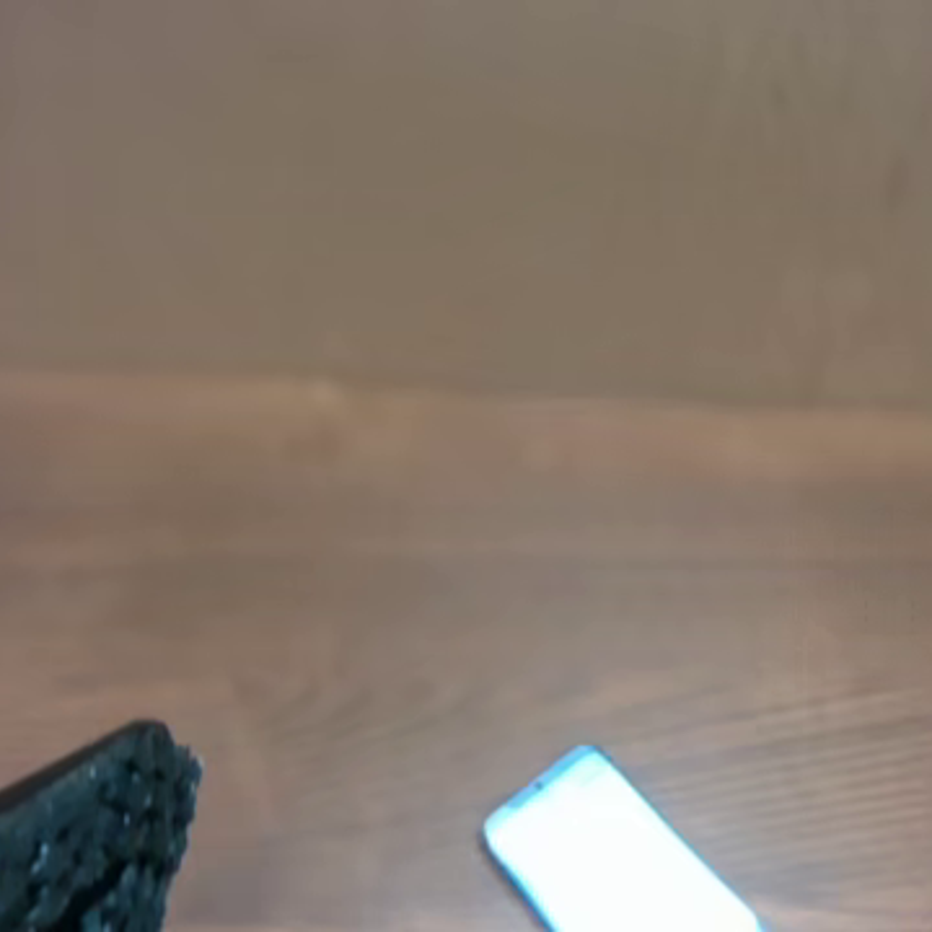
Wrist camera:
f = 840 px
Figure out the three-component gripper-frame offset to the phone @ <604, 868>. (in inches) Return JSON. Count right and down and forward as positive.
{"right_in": 0.2, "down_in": 10.9, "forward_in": 8.1}
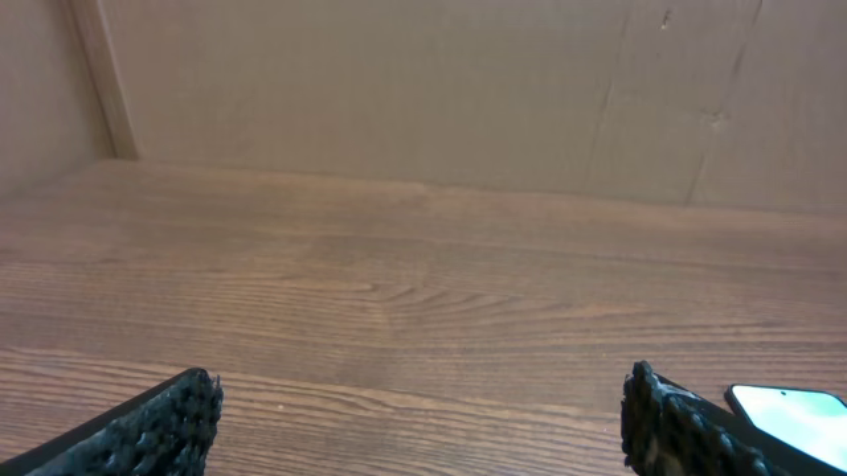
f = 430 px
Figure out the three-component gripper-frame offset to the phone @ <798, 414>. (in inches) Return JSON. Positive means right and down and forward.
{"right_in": 10.0, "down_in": 6.4, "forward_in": 5.4}
